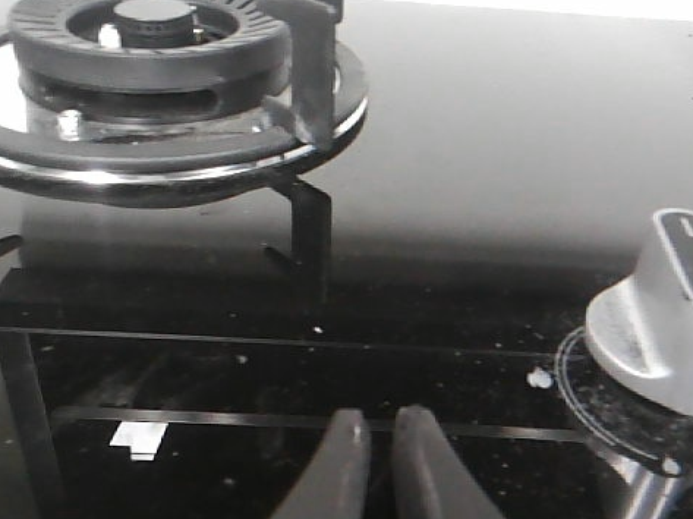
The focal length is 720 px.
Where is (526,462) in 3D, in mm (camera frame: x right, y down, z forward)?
(40, 45, 159)

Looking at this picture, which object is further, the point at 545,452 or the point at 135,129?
the point at 135,129

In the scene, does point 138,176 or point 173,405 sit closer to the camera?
point 173,405

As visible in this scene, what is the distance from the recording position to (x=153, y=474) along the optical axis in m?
0.155

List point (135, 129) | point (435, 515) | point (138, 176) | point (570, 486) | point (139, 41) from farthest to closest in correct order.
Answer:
point (139, 41)
point (135, 129)
point (138, 176)
point (570, 486)
point (435, 515)

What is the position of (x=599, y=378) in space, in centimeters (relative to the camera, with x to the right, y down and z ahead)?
(6.4, 3.0, 18.1)

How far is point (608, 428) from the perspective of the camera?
16.8 cm

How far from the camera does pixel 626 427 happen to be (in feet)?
0.551

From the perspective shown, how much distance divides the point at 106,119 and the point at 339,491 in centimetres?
22.4

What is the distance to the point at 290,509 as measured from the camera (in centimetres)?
7.8

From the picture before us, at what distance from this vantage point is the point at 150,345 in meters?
0.190

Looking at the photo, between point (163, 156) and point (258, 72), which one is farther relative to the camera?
point (258, 72)

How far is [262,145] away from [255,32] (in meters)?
0.062

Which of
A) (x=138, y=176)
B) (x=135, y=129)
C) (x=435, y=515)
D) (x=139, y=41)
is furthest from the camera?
(x=139, y=41)

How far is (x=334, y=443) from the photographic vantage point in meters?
0.096

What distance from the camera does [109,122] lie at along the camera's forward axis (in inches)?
10.72

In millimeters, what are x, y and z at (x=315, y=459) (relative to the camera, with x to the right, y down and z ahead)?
(-4, 25, 91)

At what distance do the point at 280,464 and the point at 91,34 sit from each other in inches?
8.85

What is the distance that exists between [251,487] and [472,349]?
6.9cm

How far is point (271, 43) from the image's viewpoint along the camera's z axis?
0.292 meters

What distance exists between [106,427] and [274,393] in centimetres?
3.8

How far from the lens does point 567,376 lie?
0.598 ft
